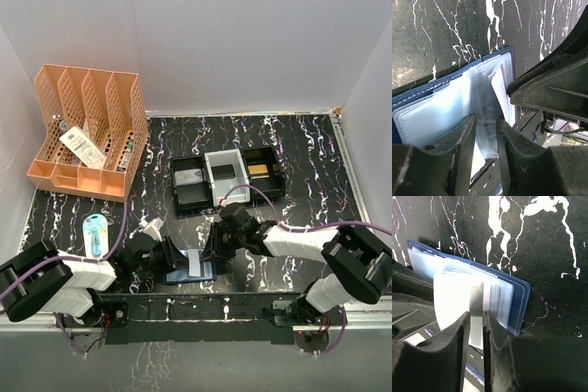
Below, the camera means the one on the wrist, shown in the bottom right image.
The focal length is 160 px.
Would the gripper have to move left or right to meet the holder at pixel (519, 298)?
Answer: right
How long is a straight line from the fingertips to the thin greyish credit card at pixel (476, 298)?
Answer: 0.6 inches
